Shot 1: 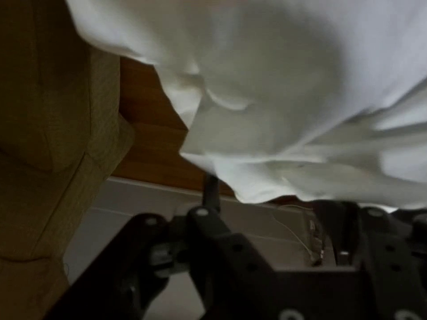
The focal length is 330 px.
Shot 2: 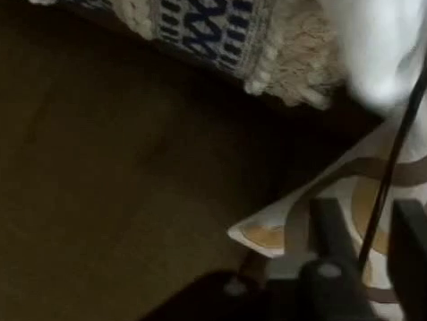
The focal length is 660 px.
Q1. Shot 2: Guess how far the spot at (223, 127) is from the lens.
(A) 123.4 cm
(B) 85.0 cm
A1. B

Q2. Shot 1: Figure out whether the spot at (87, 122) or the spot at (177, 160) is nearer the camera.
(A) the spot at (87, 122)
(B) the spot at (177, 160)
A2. A

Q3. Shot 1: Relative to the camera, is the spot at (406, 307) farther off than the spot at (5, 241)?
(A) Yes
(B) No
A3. B

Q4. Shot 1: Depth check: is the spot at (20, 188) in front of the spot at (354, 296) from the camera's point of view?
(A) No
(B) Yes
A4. A

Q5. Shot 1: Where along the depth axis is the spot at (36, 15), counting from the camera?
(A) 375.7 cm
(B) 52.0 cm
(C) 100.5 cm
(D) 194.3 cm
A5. B

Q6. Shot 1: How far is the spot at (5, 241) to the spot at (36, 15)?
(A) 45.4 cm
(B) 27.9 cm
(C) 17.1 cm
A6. A

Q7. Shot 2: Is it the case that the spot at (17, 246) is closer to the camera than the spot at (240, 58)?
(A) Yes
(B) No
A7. B

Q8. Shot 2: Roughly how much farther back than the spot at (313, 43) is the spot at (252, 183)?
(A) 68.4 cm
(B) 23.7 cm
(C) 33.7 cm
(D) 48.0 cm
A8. B

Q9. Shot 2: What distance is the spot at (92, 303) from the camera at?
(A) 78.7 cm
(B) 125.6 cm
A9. A

